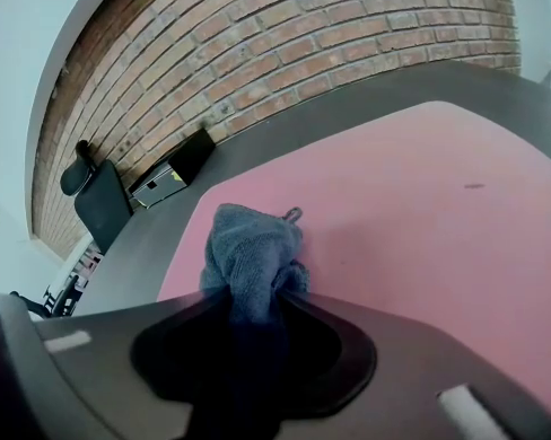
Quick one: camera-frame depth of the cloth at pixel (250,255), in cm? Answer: Somewhere near 10.1 cm.
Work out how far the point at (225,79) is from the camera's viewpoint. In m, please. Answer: The point at (225,79) sits about 0.397 m away.
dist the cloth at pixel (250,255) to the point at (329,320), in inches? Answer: Approximately 2.2 in.
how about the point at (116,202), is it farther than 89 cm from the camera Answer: no
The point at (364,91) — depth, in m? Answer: Approximately 0.319 m.
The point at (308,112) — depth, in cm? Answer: 36.2 cm, roughly.
